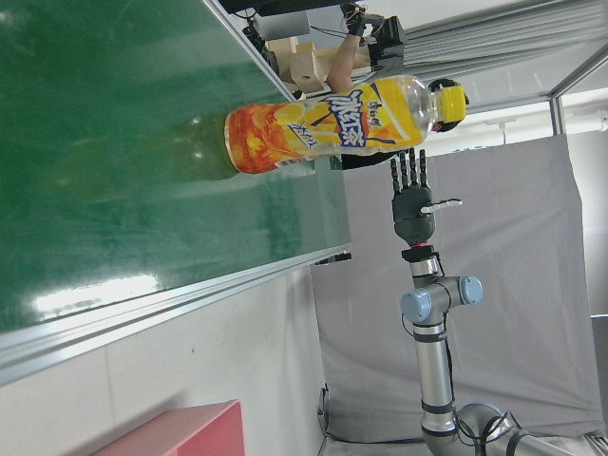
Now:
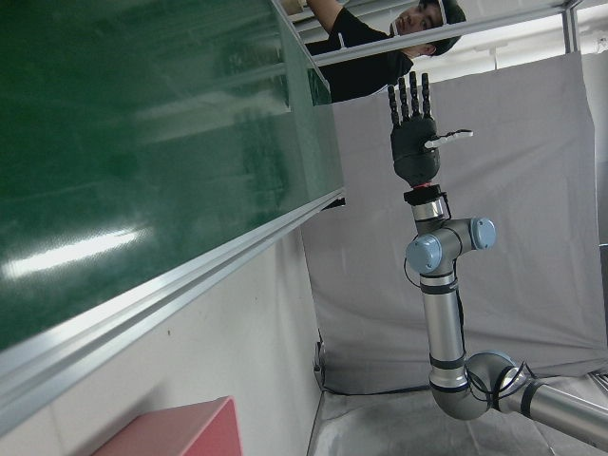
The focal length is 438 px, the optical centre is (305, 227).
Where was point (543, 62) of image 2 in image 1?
[533, 142]
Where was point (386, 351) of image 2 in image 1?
[387, 401]
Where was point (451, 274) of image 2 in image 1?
[441, 324]
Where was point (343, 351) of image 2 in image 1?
[346, 399]
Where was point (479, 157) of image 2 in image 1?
[475, 222]
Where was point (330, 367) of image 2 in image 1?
[333, 414]
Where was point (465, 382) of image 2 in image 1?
[453, 427]
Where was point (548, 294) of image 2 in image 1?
[542, 353]
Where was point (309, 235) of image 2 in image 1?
[319, 286]
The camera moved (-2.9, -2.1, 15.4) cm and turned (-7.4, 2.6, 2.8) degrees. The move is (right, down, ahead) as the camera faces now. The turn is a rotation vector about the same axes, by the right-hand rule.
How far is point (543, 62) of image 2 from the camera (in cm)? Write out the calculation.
Same point in image 1: (533, 142)
Lens distortion: small
Corrected for the turn = (533, 142) rotated by (7.4, -2.6, -2.8) degrees = (510, 73)
Disparity in x = 510 - 543 = -33 px
Pixels from centre = 510 - 305 = 205 px
Depth = (focal length × move right - pixels from centre × move ahead) / disparity = (438 × (-2.9) - 205 × 15.4) / (-33) = (-1270.2 - 3157) / (-33) = -4427.2 / (-33) = 134.2 cm
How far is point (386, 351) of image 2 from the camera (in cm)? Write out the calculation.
Same point in image 1: (387, 401)
Lens distortion: small
Corrected for the turn = (387, 401) rotated by (7.4, -2.6, -2.8) degrees = (370, 334)
Disparity in y = 334 - 351 = -17 px
Pixels from centre = 334 - 227 = 107 px
Depth = (focal length × move down - pixels from centre × move ahead) / disparity = (438 × (-2.1) - 107 × 15.4) / (-17) = (-919.8 - 1647.8) / (-17) = -2567.6 / (-17) = 151.0 cm
